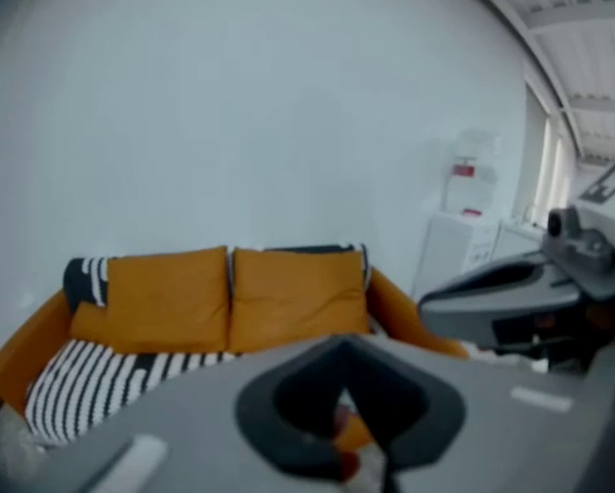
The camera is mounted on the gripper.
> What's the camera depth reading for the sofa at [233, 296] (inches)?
around 26.6 in
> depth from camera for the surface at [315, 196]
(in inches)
around 29.5 in
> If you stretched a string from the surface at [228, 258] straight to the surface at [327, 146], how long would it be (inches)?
around 22.5 in
